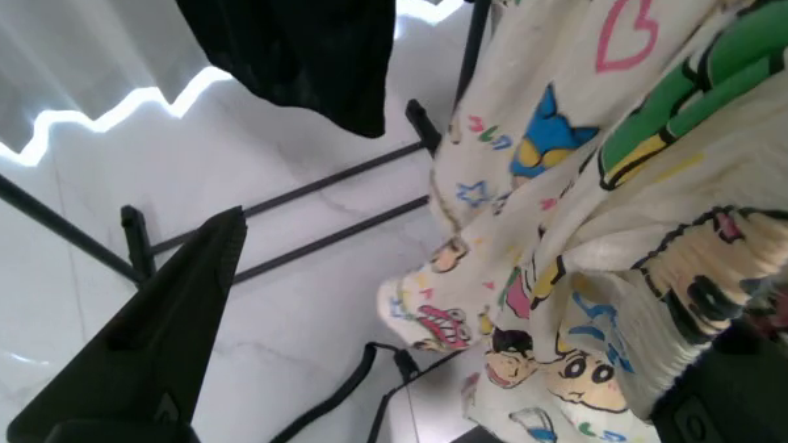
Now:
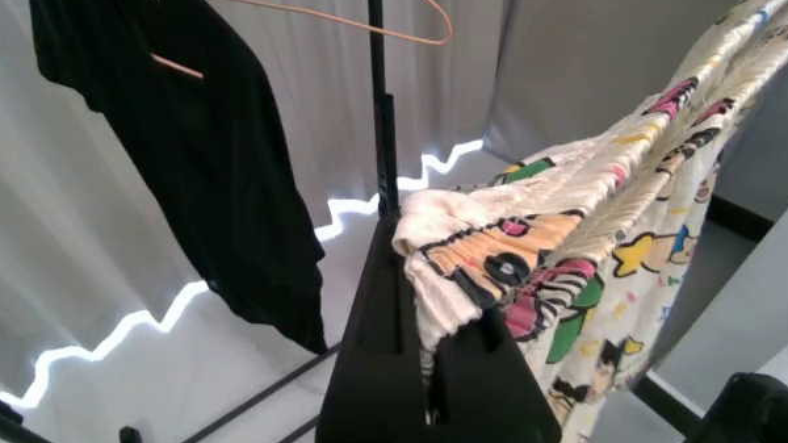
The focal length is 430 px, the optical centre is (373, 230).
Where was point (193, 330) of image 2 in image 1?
[209, 118]
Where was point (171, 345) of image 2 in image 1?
[183, 131]
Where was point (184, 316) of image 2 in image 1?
[199, 102]
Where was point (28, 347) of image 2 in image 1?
[23, 100]
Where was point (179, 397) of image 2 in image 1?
[187, 187]
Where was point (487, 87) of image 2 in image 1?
out of view
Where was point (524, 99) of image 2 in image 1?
out of view
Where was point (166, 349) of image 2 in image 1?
[177, 134]
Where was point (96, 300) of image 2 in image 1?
[98, 60]
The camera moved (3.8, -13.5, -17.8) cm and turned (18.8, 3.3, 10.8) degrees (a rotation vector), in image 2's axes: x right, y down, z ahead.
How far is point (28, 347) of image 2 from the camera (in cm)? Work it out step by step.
In image 1: (23, 100)
Lens distortion: small
Corrected for the turn = (23, 100) rotated by (-18.8, -3.3, -10.8) degrees = (-18, 313)
Parallax in x = -18 - 28 = -46 px
Pixels from centre = -18 - 373 = -391 px
Depth = (focal length * move right - pixels from centre * move ahead) / parallax = (430 * 3.8 - (-391) * (-17.8)) / (-46) = (1634 - 6959.8) / (-46) = -5325.8 / (-46) = 115.8 cm
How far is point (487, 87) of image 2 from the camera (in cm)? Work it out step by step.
In image 1: out of view, so can't triangulate
Estimated depth: about 168.0 cm
